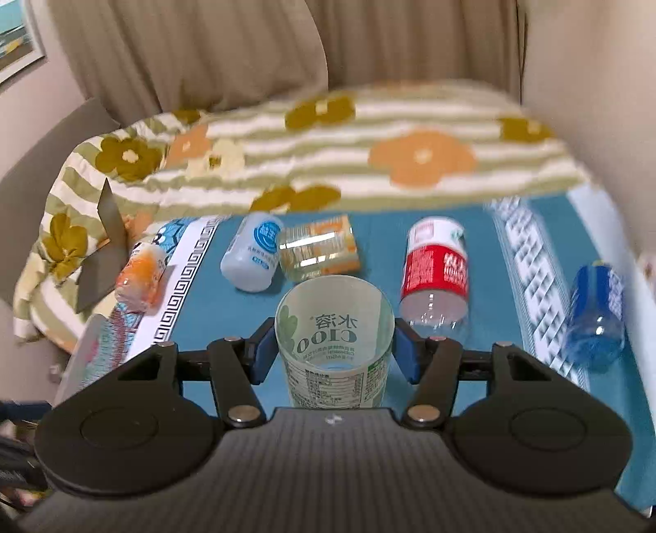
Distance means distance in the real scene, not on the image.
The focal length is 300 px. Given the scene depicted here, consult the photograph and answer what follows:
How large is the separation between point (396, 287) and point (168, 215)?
0.788 meters

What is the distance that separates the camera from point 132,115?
1.299 metres

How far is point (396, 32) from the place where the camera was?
105.1cm

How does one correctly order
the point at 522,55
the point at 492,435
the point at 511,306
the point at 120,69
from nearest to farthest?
the point at 492,435 → the point at 511,306 → the point at 522,55 → the point at 120,69

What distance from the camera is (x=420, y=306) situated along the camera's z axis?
0.803 feet

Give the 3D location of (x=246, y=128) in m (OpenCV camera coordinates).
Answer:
(-0.329, -0.470, 1.068)

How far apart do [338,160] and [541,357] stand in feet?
2.337

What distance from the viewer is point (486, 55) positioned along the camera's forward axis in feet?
3.466

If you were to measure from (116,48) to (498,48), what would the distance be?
1.841 metres

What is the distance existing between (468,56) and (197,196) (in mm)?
1278

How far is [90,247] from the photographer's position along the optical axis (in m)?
0.797

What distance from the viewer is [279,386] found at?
27.0 centimetres

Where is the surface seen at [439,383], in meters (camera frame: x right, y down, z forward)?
(0.027, 0.033, 0.069)

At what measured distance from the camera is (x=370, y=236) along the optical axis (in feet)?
1.217

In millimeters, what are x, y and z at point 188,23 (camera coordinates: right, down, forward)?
(-666, -1061, 1002)

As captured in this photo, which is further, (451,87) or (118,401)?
(451,87)

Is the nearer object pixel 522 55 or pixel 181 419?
pixel 181 419

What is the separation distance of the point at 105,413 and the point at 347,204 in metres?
0.677

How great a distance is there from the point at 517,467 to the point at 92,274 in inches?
39.99

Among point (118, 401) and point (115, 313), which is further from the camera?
point (115, 313)

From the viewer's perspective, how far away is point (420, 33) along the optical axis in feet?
3.405

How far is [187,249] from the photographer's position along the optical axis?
422 millimetres

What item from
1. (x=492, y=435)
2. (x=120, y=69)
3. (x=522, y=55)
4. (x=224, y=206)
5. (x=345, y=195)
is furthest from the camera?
(x=120, y=69)
